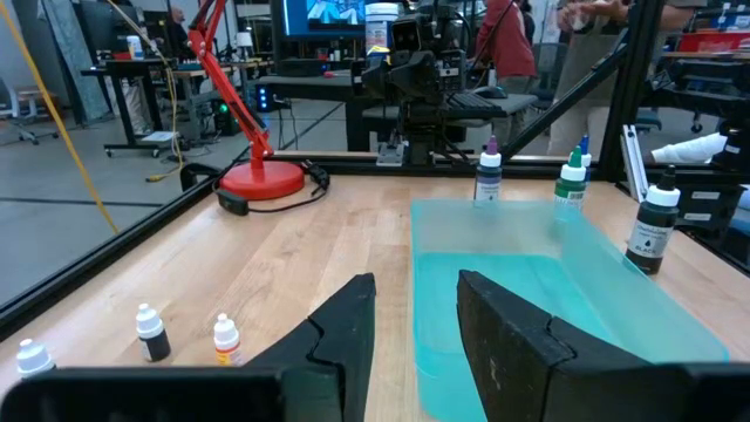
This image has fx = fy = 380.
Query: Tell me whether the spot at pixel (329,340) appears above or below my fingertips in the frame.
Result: In the frame, the spot at pixel (329,340) is below the fingertips.
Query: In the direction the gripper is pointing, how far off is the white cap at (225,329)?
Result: The white cap at (225,329) is 13.6 cm ahead.
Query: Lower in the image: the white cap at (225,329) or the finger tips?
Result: The white cap at (225,329) is lower in the image.
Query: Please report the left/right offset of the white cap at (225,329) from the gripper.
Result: Maybe 12.3 cm left.
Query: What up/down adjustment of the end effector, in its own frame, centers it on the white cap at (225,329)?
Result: Shift 12.0 cm down.
